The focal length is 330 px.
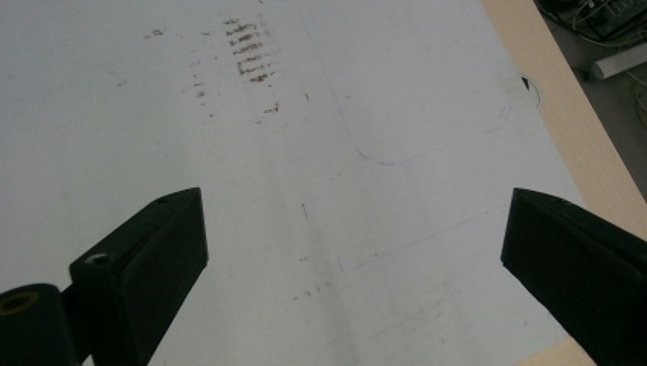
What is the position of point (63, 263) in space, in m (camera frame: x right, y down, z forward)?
(-0.195, 0.061, 0.247)

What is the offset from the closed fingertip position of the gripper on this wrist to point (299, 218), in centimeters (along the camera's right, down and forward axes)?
(-2.8, 2.4, 16.7)

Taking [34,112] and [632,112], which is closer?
[34,112]

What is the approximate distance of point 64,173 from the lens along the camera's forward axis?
26.3 centimetres

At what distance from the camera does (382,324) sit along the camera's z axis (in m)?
0.268

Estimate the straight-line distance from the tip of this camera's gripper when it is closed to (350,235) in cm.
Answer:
17.5

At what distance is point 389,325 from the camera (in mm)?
269

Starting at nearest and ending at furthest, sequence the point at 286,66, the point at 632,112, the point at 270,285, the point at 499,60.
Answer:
1. the point at 270,285
2. the point at 286,66
3. the point at 499,60
4. the point at 632,112

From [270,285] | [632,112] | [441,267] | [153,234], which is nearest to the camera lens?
[153,234]

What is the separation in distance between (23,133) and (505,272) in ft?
1.385

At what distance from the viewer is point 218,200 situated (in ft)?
0.900

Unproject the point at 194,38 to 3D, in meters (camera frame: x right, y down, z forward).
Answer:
(-0.119, -0.133, 0.306)

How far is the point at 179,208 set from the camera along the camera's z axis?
0.082 meters

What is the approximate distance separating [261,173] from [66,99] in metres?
0.175

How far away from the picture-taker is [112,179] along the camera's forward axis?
0.267 metres

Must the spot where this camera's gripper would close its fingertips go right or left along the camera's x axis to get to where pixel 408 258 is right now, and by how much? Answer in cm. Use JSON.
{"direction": "right", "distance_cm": 6.4}

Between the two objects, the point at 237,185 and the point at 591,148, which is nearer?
the point at 237,185

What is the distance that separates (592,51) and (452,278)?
144.5 cm

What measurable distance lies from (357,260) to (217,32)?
9.65 inches

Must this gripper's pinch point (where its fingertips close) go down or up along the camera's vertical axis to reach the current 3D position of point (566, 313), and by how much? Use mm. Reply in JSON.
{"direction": "down", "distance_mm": 23}

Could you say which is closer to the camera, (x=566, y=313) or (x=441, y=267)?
(x=566, y=313)

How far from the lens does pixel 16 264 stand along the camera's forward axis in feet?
0.797

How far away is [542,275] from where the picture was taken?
8.2cm

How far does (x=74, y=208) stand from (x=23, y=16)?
0.595 ft

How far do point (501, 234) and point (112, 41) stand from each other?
39.2 cm

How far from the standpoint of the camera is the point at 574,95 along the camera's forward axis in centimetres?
37.0

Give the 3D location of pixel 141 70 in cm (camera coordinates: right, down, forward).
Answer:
(-16.1, -9.9, 29.2)
